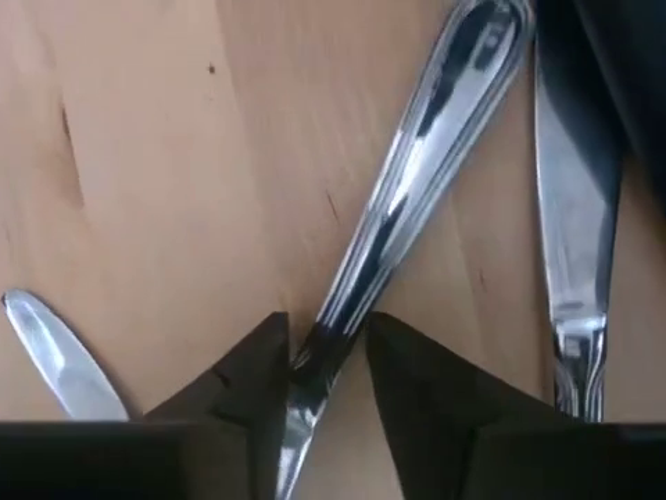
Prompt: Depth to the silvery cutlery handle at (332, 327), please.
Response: Looks like 9.6 cm.

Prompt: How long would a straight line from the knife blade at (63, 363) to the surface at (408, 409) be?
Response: I'd say 8.6 cm.

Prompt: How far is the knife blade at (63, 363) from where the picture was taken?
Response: I'd estimate 10.7 cm.

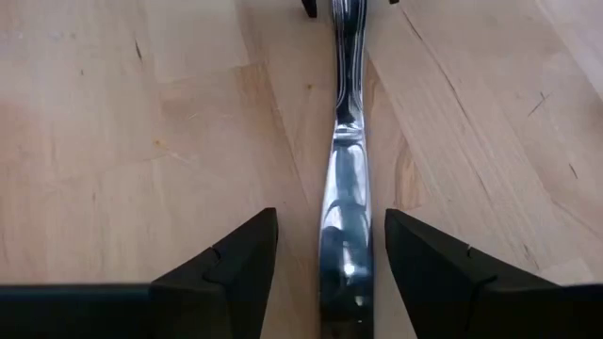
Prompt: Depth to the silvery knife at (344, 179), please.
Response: Looks like 9.9 cm.

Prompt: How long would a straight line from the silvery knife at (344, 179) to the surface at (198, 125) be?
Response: I'd say 5.3 cm.

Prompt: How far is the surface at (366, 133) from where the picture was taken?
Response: I'd estimate 10.9 cm.

